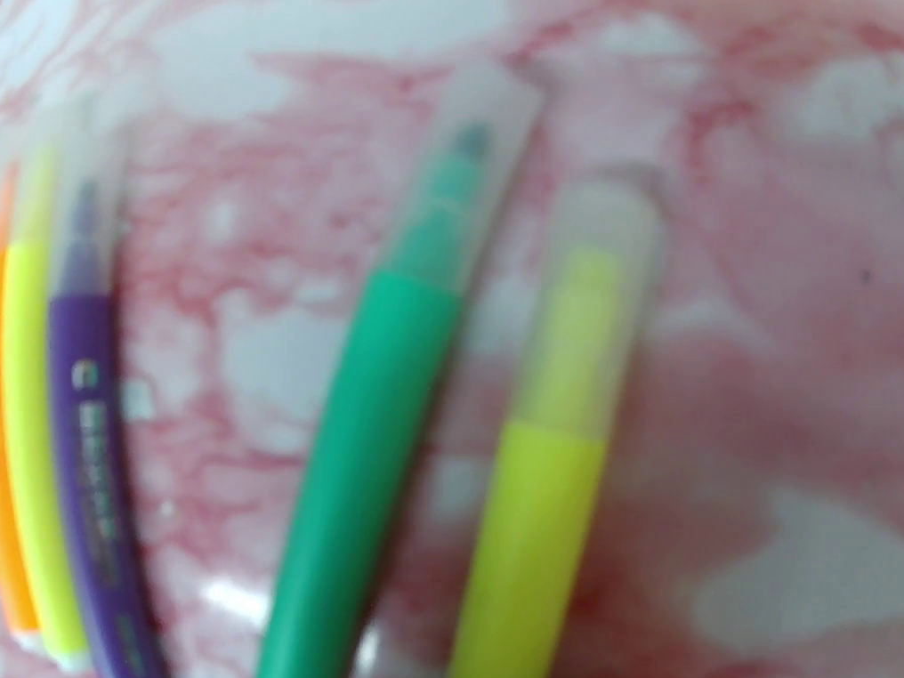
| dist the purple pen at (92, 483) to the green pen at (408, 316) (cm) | 7.2 |
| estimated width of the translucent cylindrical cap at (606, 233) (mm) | 15 |
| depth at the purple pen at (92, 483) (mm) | 94 |
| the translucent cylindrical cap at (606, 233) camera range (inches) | 3.5 |
